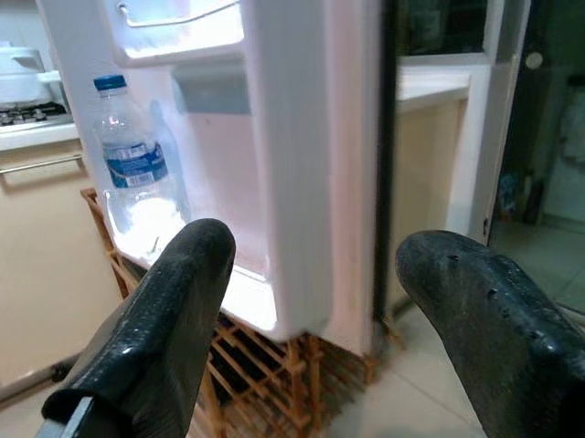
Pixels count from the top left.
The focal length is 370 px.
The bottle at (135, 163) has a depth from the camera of 39.4cm.
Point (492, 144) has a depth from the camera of 111.5cm.
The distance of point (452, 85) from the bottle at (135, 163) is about 98.0cm.
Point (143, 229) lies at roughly 43.1cm from the camera.
